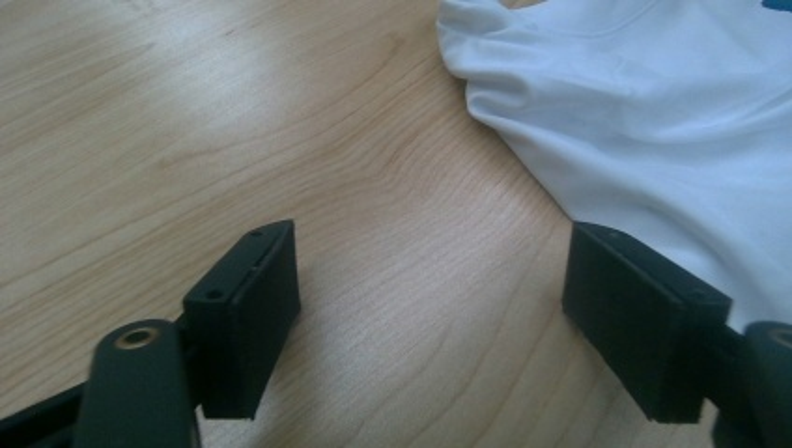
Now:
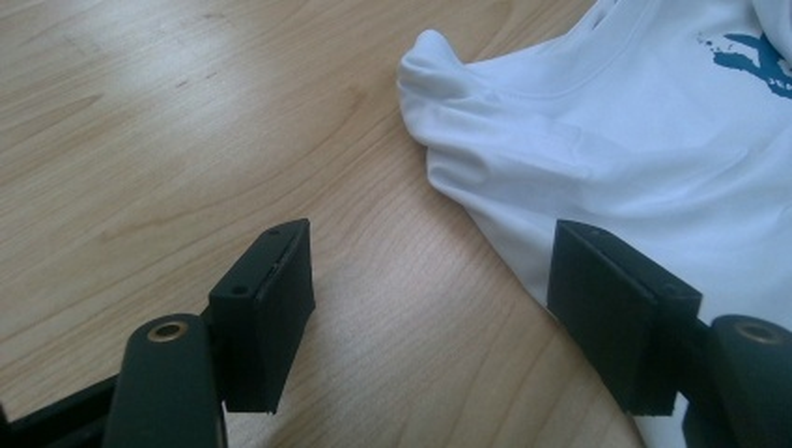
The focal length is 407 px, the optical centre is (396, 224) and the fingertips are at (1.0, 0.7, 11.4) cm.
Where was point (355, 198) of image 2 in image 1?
[397, 131]
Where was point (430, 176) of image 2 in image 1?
[470, 107]
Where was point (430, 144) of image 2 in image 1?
[470, 76]
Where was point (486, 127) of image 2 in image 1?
[528, 54]
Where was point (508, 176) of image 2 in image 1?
[549, 97]
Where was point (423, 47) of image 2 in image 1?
out of view
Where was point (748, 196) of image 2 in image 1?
out of view
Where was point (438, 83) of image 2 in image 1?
[478, 15]
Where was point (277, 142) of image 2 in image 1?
[320, 82]
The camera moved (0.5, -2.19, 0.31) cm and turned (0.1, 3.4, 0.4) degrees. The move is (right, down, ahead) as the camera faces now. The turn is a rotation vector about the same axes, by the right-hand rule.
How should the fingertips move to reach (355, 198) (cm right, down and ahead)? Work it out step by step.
In image 1: (397, 131)
Lens distortion: small
With the camera's turn undone = (397, 131) rotated by (-0.1, -3.4, -0.4) degrees = (372, 132)
Shift in y = 132 - 198 = -66 px
Pixels from centre = 132 - 224 = -92 px
Depth = (focal length * move down - pixels from centre * move ahead) / shift = (407 * (-2.19) - (-92) * 0.31) / (-66) = (-891.33 - (-28.52)) / (-66) = -862.81 / (-66) = 13.1 cm
Right of the camera = (x - centre x) * depth / focal length = (355 - 396) * 13.1 / 407 = -1.3 cm
Down from the camera = (y - centre y) * depth / focal length = (198 - 224) * 13.1 / 407 = -0.8 cm
From the fingertips = (right, down, depth) - fingertips = (-1.3, -0.8, 13.1) - (1.0, 0.7, 11.4) = (-2.3, -1.5, 1.7) cm
If I closed now, would that point be between the fingertips? no
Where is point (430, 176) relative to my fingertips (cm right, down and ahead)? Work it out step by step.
In image 1: (470, 107)
Lens distortion: small
With the camera's turn undone = (470, 107) rotated by (-0.1, -3.4, -0.4) degrees = (444, 108)
Shift in y = 108 - 176 = -68 px
Pixels from centre = 108 - 224 = -116 px
Depth = (focal length * move down - pixels from centre * move ahead) / shift = (407 * (-2.19) - (-116) * 0.31) / (-68) = (-891.33 - (-35.96)) / (-68) = -855.37 / (-68) = 12.6 cm
Right of the camera = (x - centre x) * depth / focal length = (430 - 396) * 12.6 / 407 = 1.1 cm
Down from the camera = (y - centre y) * depth / focal length = (176 - 224) * 12.6 / 407 = -1.5 cm
From the fingertips = (right, down, depth) - fingertips = (1.1, -1.5, 12.6) - (1.0, 0.7, 11.4) = (0.1, -2.2, 1.2) cm
If I closed now, would that point be between the fingertips? no
